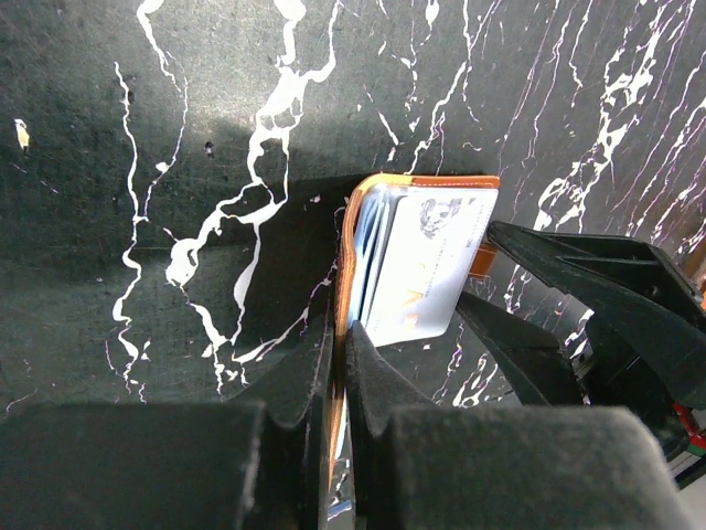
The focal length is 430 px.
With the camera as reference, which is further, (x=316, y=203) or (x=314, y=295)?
(x=314, y=295)

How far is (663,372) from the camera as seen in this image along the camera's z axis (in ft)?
0.54

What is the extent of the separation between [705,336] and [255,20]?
189mm

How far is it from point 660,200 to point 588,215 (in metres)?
0.10

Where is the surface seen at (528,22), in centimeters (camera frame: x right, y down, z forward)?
(7.9, -10.5, 18.3)

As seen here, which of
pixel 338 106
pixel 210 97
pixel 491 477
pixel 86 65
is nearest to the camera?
pixel 491 477

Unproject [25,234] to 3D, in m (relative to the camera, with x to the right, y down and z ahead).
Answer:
(-0.097, -0.010, 0.130)

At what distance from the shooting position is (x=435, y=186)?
0.20 metres

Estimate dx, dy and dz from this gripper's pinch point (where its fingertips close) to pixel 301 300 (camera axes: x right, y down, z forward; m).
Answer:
(-0.019, -0.003, 0.056)

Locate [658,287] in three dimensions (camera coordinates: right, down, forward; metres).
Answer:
(0.145, 0.009, 0.198)

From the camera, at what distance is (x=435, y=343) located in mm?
292

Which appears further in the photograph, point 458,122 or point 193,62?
point 458,122

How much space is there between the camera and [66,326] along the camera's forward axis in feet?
0.50

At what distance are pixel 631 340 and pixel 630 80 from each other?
15.7 cm

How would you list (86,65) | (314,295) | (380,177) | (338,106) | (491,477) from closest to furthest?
(491,477), (86,65), (338,106), (380,177), (314,295)

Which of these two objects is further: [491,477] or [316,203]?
[316,203]

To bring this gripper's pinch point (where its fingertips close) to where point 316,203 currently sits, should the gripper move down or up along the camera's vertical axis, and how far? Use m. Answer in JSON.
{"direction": "up", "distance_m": 0.045}

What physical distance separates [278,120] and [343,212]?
5.1 centimetres

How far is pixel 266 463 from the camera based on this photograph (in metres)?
0.04

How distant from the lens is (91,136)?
12.5 centimetres

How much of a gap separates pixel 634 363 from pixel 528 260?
0.07 metres

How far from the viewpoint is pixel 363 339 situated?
0.12 m

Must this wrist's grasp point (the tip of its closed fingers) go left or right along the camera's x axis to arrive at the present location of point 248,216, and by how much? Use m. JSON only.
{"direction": "left", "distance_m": 0.035}

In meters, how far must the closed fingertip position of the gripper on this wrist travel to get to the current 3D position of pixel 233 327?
0.07

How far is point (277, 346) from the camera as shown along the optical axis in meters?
0.21

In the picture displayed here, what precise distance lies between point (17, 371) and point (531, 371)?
224 mm

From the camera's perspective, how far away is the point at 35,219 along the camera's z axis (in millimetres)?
129
